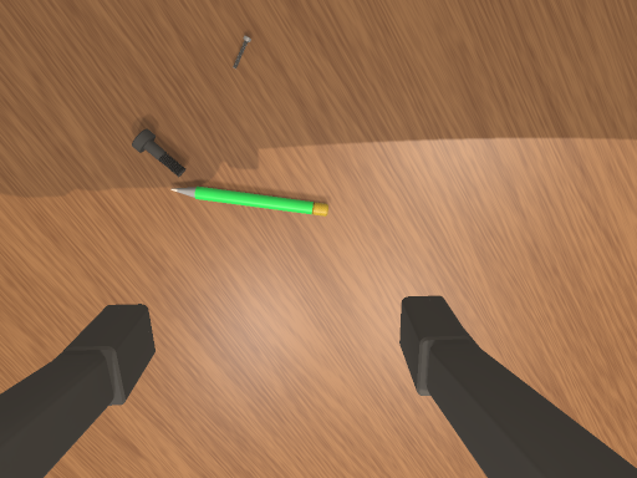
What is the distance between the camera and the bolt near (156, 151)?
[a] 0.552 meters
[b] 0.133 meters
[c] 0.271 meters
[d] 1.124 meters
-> [c]
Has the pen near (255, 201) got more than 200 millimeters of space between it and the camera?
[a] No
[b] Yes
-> [b]
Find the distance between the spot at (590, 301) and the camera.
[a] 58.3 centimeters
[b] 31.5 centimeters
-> [b]
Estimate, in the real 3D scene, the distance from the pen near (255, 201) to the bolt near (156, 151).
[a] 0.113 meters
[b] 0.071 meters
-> [b]
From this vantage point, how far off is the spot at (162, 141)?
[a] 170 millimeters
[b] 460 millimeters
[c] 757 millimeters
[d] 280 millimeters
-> [d]
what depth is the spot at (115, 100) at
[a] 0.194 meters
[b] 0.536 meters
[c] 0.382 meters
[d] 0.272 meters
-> [d]
